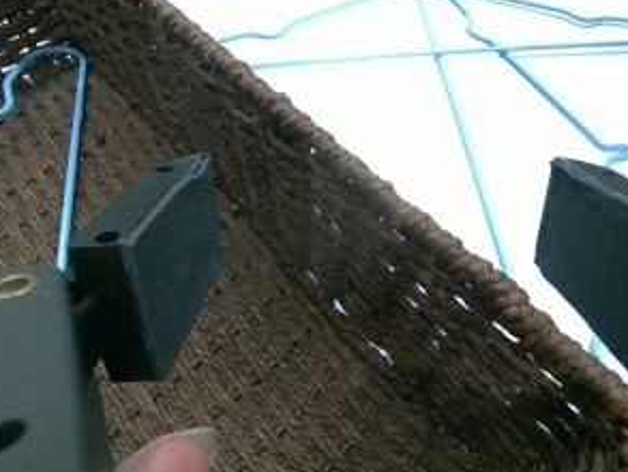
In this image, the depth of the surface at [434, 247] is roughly 13.3 centimeters.
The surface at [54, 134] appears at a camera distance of 30.3 centimeters.
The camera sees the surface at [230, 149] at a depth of 22.0 centimeters.
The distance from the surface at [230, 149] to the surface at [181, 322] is 14.1 centimeters.
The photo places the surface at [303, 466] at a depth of 20.6 centimeters.
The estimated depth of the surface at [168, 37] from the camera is 19.6 centimeters.
